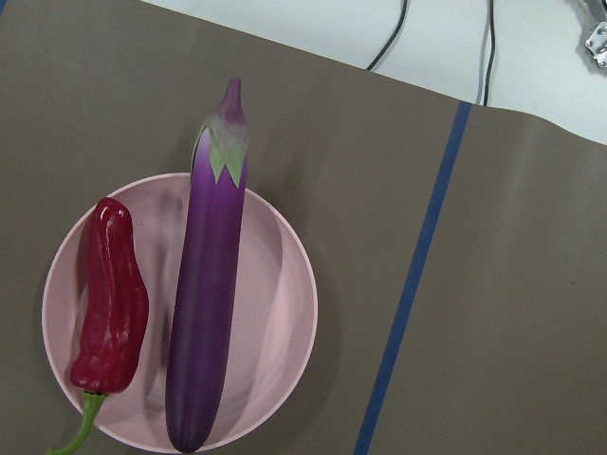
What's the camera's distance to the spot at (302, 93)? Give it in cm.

36.1 cm

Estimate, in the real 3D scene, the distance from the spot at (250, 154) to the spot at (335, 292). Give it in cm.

13.0 cm

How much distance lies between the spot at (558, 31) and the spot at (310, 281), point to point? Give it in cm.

39.0 cm

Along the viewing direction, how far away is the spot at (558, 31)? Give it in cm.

46.3 cm

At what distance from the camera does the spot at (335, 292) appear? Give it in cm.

34.4 cm

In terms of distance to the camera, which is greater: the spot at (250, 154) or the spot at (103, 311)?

the spot at (250, 154)

